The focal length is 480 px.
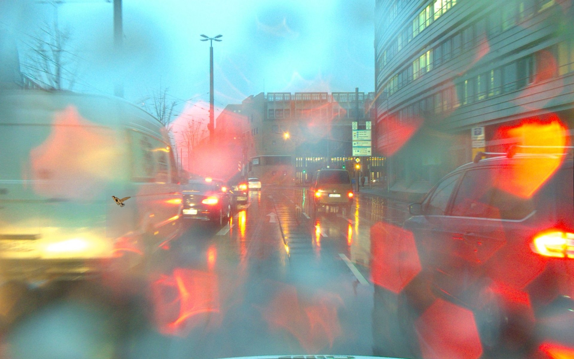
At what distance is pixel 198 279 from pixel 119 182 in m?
8.20

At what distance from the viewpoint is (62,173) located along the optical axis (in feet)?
19.1

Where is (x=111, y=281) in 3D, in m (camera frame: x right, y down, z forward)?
(-2.19, 1.22, 5.89)

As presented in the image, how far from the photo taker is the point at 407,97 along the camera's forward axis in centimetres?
3152

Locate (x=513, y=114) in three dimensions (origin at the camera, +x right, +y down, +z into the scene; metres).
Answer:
(10.50, -2.82, 22.86)

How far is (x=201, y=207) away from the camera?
45.9ft

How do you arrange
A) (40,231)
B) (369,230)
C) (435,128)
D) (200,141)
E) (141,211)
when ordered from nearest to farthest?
(40,231), (141,211), (200,141), (435,128), (369,230)

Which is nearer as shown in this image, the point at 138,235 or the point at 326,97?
the point at 138,235

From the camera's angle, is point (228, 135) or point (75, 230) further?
point (228, 135)

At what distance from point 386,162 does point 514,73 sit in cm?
1103

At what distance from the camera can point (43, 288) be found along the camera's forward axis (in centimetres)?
576

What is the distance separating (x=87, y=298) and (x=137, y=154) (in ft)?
6.03

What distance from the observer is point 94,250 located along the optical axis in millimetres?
5876

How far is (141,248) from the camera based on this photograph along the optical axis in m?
6.36

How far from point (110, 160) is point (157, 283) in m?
1.56

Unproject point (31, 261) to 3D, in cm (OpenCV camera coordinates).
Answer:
(-315, 97, 583)

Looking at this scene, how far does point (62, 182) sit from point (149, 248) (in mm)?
1548

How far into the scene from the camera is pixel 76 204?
585 centimetres

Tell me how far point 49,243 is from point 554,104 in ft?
47.9

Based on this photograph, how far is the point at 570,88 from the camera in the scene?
48.4 ft

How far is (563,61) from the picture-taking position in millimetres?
14769

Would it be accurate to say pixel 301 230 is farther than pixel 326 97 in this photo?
No

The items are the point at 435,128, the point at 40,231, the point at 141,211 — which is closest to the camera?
the point at 40,231
